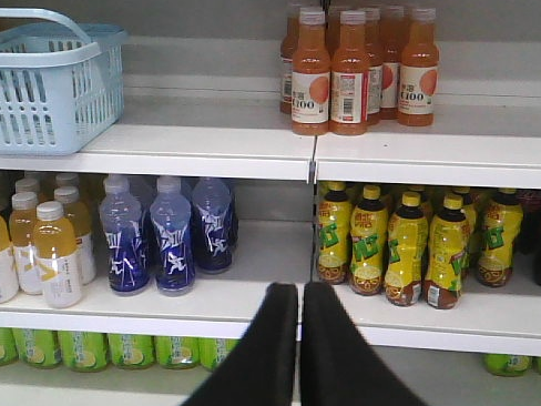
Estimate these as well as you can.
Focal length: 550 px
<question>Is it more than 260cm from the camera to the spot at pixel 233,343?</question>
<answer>no</answer>
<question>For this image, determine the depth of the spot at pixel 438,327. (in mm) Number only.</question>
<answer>907</answer>
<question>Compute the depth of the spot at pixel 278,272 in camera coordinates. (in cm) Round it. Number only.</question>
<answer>108</answer>
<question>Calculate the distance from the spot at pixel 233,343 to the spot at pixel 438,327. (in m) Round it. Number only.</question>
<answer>0.42</answer>
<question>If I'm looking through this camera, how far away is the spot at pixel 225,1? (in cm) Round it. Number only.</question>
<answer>106</answer>
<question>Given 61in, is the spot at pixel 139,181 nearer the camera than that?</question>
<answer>yes</answer>
